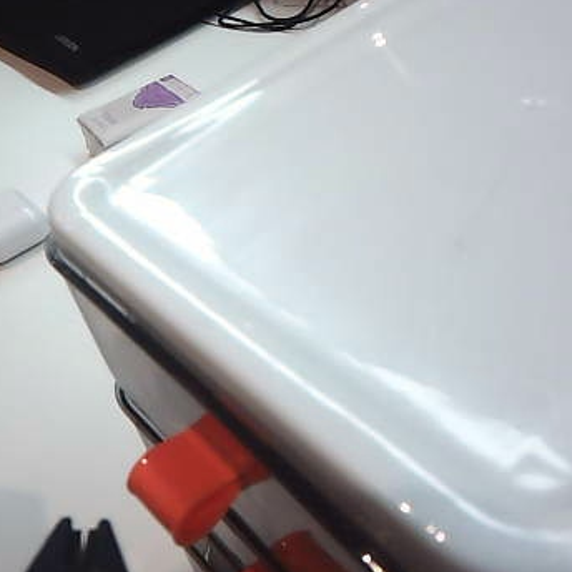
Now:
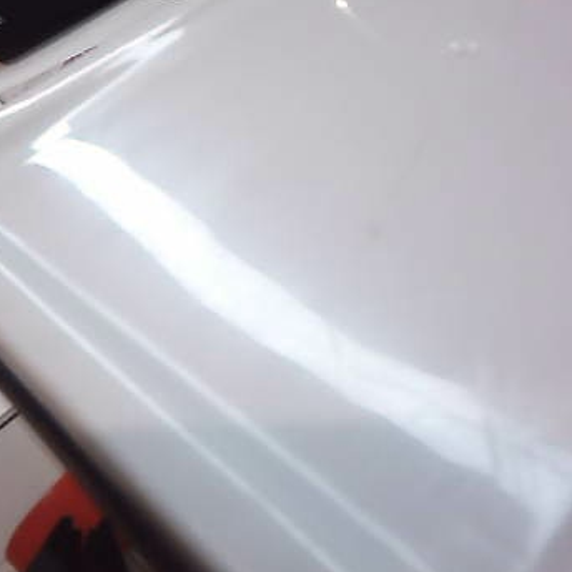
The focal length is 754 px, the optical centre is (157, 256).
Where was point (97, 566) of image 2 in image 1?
on the gripper
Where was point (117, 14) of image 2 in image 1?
[184, 45]
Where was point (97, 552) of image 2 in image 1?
on the gripper
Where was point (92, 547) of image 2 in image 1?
on the gripper
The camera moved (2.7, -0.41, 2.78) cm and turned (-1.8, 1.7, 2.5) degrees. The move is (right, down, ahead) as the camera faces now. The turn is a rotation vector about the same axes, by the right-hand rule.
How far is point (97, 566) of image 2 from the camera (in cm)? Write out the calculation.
Same point in image 1: it moves with the camera, so can't triangulate
Depth ≈ 8.6 cm
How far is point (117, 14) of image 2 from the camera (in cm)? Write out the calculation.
Same point in image 1: (184, 45)
Lens distortion: small
Without the rotation = (184, 45) rotated by (1.8, -1.7, -2.5) degrees = (152, 19)
Shift in x = 152 - 117 = 35 px
Pixels from centre = 152 - 157 = -5 px
Depth = (focal length · move right - pixels from centre · move ahead) / shift = (754 · 2.7 - (-5) · 2.78) / 35 = (2035.8 - (-13.9)) / 35 = 2049.7 / 35 = 58.6 cm
